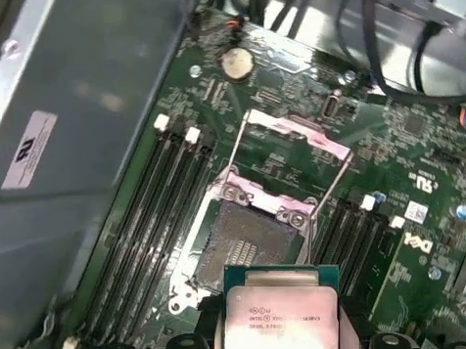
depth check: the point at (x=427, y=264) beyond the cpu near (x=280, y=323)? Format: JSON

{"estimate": true}

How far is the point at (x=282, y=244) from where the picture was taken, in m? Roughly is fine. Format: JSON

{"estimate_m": 0.25}

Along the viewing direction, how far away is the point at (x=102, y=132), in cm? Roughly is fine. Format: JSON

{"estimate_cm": 20}

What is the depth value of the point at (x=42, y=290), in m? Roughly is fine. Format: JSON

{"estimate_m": 0.22}

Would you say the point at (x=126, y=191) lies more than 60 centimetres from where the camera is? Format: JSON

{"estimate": false}

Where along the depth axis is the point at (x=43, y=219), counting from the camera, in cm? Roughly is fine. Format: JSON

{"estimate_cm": 18}

